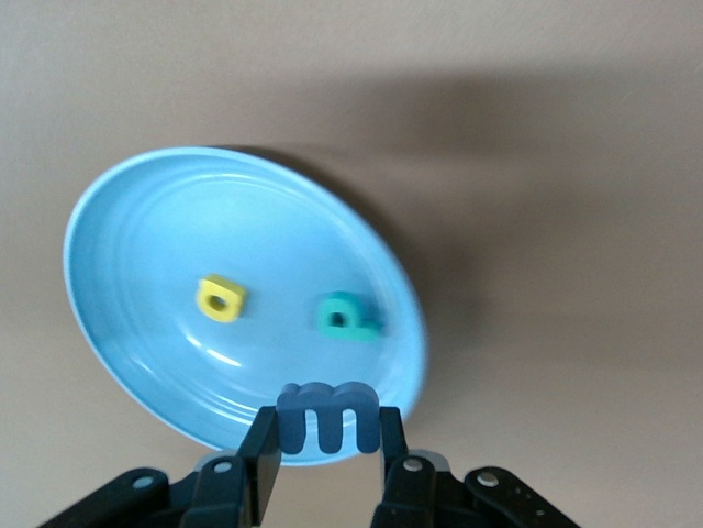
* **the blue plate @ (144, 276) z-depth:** 9.5 inches.
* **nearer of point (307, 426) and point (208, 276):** Point (307, 426).
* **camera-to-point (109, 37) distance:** 7.4 inches.
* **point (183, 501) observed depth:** 4.2 inches.
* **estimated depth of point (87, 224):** 8.6 inches.
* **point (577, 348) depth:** 8.2 inches.
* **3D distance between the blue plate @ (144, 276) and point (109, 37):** 4.8 inches.
